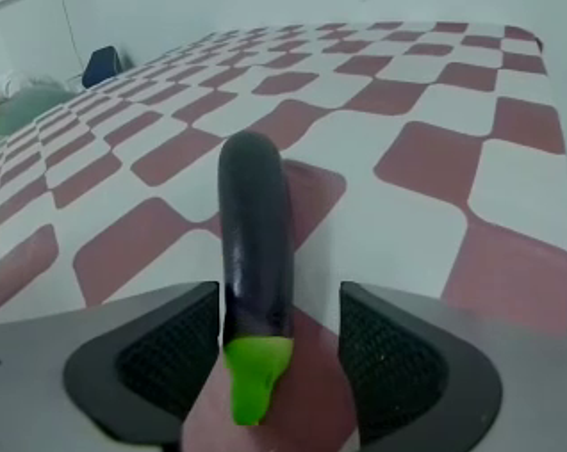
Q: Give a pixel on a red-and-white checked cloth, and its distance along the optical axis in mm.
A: <457, 152>, 173 mm
